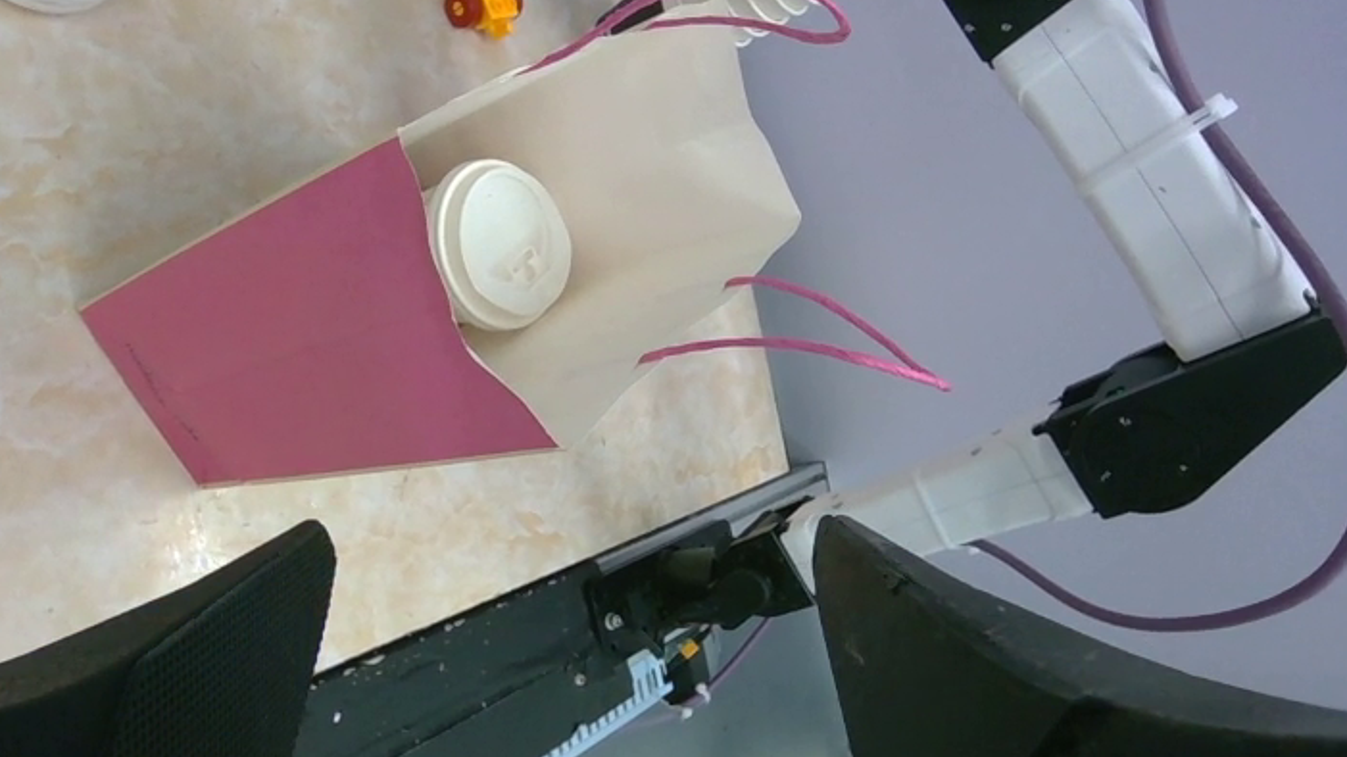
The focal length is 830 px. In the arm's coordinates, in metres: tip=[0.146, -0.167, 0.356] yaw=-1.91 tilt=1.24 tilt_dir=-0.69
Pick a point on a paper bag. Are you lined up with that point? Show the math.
Paper bag: at (302, 366)
Going straight down, the gripper lands at: (44, 583)
Offset right in the picture ~ 0.035 m
Offset up in the picture ~ 0.077 m
Picture right, in the arm's axes = (cos(yaw), sin(yaw)) = (cos(-1.91), sin(-1.91)) = (-0.333, -0.943)
Picture up, in the arm's axes = (-sin(yaw), cos(yaw)) = (0.943, -0.333)
Move = offset right * picture right + offset up * picture up = 0.035 * (-0.333, -0.943) + 0.077 * (0.943, -0.333) = (0.061, -0.059) m
New position = tip + move = (0.146, -0.167) + (0.061, -0.059) = (0.207, -0.226) m
Distance to move = sqrt(0.061**2 + (-0.059)**2) = 0.085 m
Lined up (within 0.02 m)? 0.085 >= 0.02, so no
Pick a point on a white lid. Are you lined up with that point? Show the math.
White lid: at (500, 237)
Going straight down, the gripper lands at: (44, 583)
Offset right in the picture ~ 0.150 m
Offset up in the picture ~ 0.177 m
Picture right, in the arm's axes = (cos(yaw), sin(yaw)) = (cos(-1.91), sin(-1.91)) = (-0.333, -0.943)
Picture up, in the arm's axes = (-sin(yaw), cos(yaw)) = (0.943, -0.333)
Move = offset right * picture right + offset up * picture up = 0.150 * (-0.333, -0.943) + 0.177 * (0.943, -0.333) = (0.117, -0.200) m
New position = tip + move = (0.146, -0.167) + (0.117, -0.200) = (0.263, -0.367) m
Distance to move = sqrt(0.117**2 + (-0.200)**2) = 0.232 m
Lined up (within 0.02 m)? 0.232 >= 0.02, so no
